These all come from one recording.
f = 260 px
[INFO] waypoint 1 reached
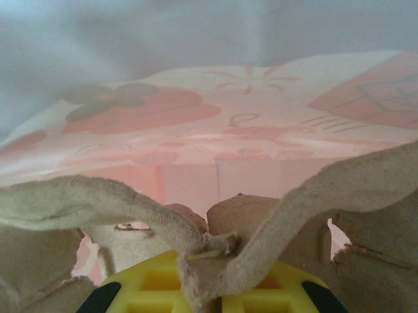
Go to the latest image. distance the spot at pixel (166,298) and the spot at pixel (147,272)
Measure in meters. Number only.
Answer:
0.013
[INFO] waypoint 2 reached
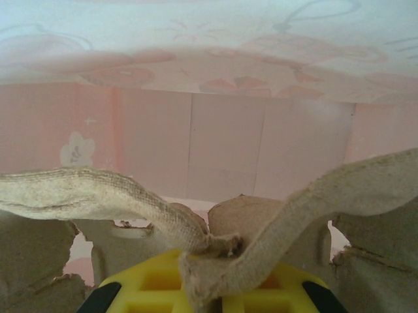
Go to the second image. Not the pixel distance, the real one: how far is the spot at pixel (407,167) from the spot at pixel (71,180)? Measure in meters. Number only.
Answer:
0.081
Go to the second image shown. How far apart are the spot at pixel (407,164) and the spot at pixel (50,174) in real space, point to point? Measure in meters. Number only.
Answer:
0.086
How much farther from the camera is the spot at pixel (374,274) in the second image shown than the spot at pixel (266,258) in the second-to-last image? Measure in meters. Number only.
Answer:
0.034
